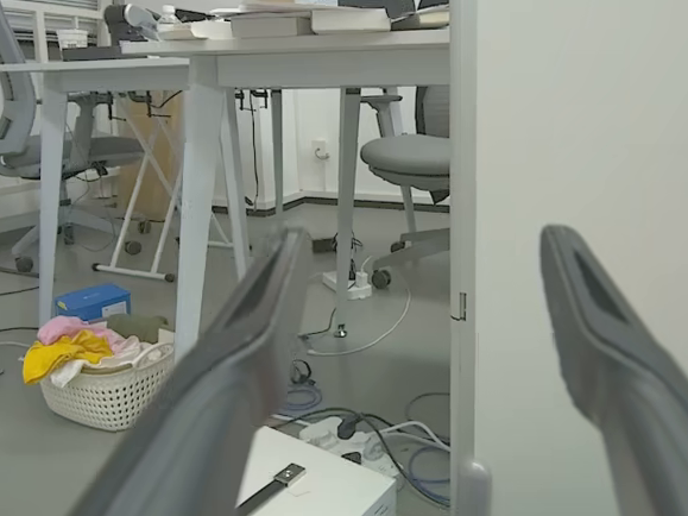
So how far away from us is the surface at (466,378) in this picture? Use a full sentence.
Measured from the camera, the surface at (466,378) is 68cm away.
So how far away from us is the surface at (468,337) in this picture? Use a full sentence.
Measured from the camera, the surface at (468,337) is 67cm away.
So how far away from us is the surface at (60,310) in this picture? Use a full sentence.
Measured from the camera, the surface at (60,310) is 149cm away.
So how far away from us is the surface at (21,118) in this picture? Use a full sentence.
Measured from the camera, the surface at (21,118) is 230cm away.
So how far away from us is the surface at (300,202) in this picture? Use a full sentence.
Measured from the camera, the surface at (300,202) is 335cm away.
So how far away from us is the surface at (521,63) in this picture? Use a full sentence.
Measured from the camera, the surface at (521,63) is 55cm away.
